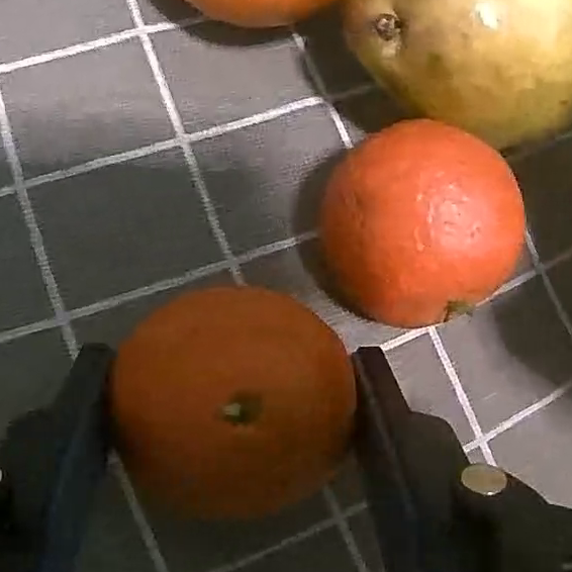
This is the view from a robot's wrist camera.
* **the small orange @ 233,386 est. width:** 41 mm
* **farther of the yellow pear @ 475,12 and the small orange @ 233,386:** the yellow pear
